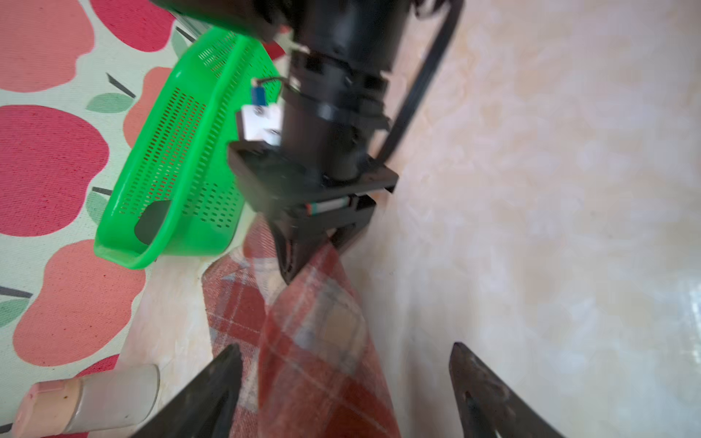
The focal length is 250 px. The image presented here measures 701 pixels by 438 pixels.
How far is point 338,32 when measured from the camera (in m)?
0.093

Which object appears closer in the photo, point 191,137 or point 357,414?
point 357,414

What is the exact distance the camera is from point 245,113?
0.656 feet

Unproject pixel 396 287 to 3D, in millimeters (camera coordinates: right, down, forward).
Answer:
(41, 55, 201)

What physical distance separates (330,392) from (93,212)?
0.518m

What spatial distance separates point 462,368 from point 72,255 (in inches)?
22.93

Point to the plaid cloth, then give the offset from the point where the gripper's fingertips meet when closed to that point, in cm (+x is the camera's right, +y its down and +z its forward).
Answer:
(321,360), offset (-1.5, 3.1, 5.1)

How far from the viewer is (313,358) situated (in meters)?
0.148

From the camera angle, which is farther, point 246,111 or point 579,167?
point 246,111

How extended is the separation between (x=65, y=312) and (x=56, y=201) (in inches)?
6.61

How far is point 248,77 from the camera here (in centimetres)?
34.8

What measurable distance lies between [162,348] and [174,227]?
21.2 centimetres

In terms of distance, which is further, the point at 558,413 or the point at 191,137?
the point at 191,137

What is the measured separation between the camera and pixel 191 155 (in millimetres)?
277

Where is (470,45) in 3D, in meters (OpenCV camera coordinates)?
(0.122, -0.157, 0.241)

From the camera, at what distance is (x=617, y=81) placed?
16.7cm

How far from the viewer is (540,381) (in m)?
0.139

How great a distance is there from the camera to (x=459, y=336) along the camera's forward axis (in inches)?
6.58
